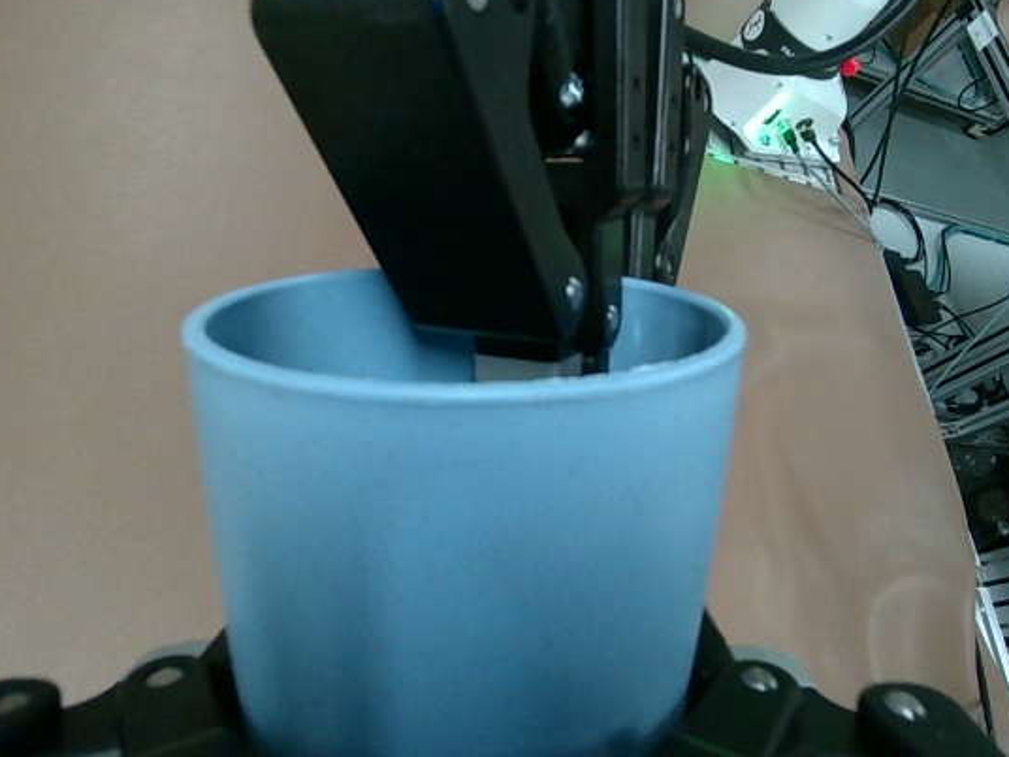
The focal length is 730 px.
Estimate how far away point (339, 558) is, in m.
0.086
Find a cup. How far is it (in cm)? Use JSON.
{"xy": [462, 563], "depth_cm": 8.5}
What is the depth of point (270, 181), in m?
0.672
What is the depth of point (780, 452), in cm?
74.4
